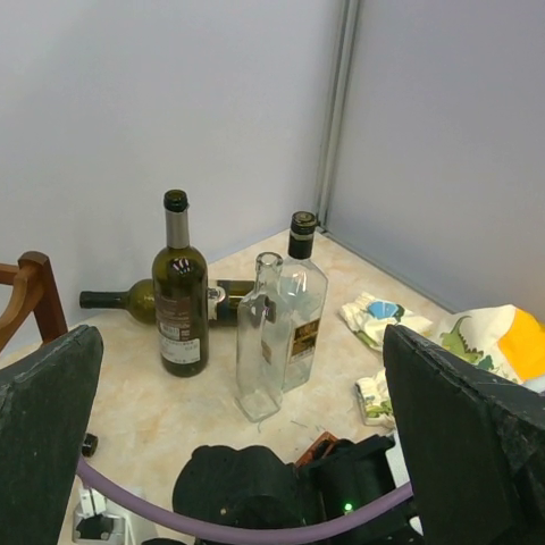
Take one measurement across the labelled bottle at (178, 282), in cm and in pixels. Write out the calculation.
True size ≈ 7.0 cm
Edges: (153, 283), (207, 282)
Apparent size = √((207 - 153)² + (283 - 282)²) = 54 px
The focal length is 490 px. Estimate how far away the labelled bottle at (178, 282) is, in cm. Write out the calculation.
Depth = focal length × true size / apparent size = 490 × 7.0 / 54 = 63.5 cm
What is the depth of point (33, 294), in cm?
52.1
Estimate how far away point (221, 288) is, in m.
0.794
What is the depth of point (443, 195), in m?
0.874
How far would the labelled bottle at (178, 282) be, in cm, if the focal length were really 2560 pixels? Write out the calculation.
Depth = focal length × true size / apparent size = 2560 × 7.0 / 54 = 331.9 cm
